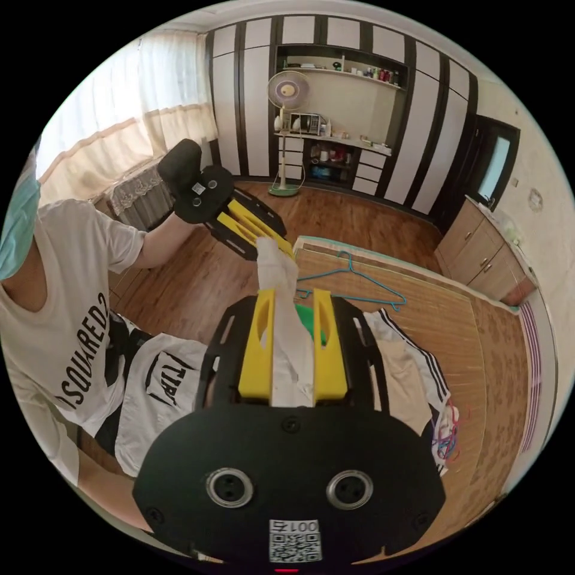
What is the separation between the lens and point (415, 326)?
564 millimetres

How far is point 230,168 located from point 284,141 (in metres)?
1.18

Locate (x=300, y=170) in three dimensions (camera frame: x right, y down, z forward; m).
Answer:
(0.186, -1.927, 2.284)

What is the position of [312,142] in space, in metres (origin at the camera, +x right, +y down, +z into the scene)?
(0.349, -2.257, 1.946)

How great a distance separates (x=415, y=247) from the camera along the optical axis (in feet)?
5.63

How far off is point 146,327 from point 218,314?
0.72 metres

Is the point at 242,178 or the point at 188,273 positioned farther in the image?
the point at 242,178

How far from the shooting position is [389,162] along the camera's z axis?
5.617 ft

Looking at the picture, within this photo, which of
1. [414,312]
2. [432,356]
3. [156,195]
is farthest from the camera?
[156,195]

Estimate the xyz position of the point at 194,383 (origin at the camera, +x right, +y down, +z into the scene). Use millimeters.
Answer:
(-279, 271, 402)

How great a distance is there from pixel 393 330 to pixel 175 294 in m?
1.65

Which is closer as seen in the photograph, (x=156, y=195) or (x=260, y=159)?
(x=156, y=195)

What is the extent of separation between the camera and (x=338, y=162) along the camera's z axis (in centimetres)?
212.2

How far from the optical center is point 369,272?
27.82 inches

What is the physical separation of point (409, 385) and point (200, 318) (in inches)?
54.29

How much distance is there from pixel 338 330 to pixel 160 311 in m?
1.67

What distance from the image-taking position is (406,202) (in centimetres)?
206.5

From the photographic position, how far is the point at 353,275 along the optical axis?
0.69 metres

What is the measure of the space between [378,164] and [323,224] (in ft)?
4.44

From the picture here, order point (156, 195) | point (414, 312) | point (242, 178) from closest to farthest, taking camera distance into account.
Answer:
point (414, 312)
point (156, 195)
point (242, 178)

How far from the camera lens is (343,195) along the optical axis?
2.35m

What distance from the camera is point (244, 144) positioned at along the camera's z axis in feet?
6.70

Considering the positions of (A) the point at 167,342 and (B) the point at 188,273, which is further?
(B) the point at 188,273
